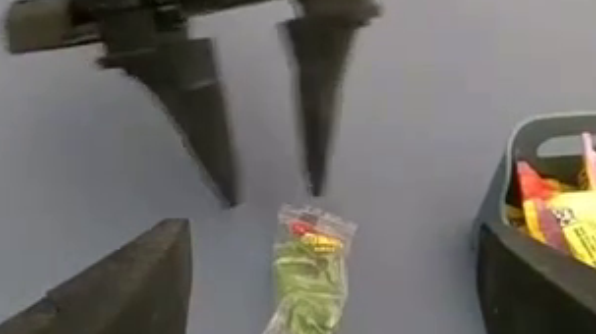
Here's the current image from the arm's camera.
Operator: What's the z-distance of point (496,12) from the camera? Reply in plain English.
Robot: It's 41.7 cm away.
Operator: If I'm looking through this camera, how far away is the teal container at (593,291)? Reply in plain English.
Robot: That's 8.1 cm.
Operator: depth of point (429,228)
Reply in plain English.
Robot: I'd estimate 29.7 cm.
Operator: Is the camera more than 20 cm away from point (445,268)?
Robot: Yes
Operator: Please estimate how far the teal container at (593,291) lies from point (445,268). Reply in plain English.
Robot: Somewhere around 20.9 cm.
Operator: How much distance lies between point (215,95) and point (429,228), point to point? Reply in plain English.
Robot: Looks like 11.7 cm.
Operator: Quick one: depth of point (400,311)? Reply in plain English.
Robot: Somewhere near 26.8 cm.
